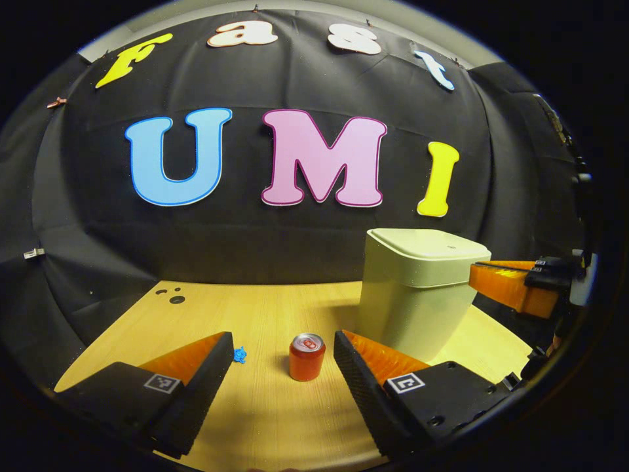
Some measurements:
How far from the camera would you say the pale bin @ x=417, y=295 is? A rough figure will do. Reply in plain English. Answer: From the lens, the pale bin @ x=417, y=295 is about 26 cm away.
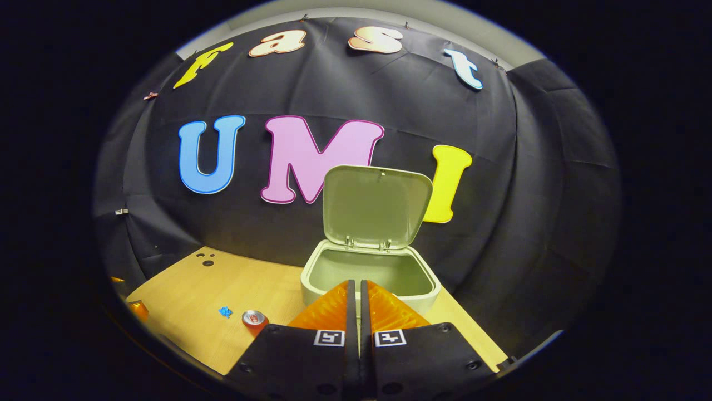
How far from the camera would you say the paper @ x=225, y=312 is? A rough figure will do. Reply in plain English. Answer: From the lens, the paper @ x=225, y=312 is about 33 cm away.
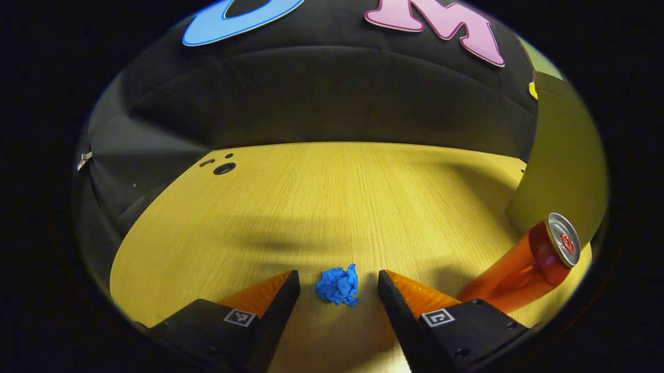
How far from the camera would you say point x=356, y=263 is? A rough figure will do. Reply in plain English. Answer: From the lens, point x=356, y=263 is about 16 cm away.
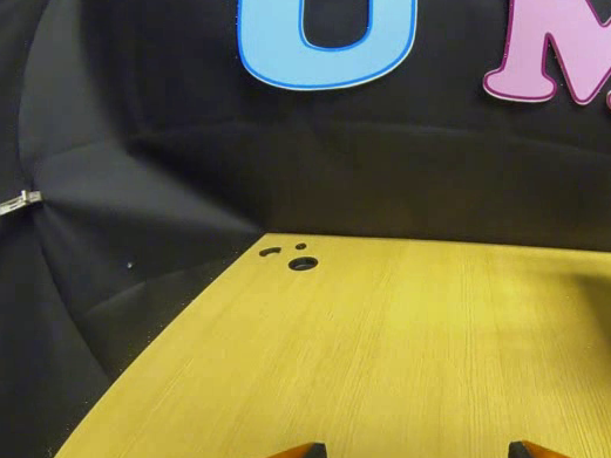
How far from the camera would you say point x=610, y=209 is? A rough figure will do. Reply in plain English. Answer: From the lens, point x=610, y=209 is about 52 cm away.
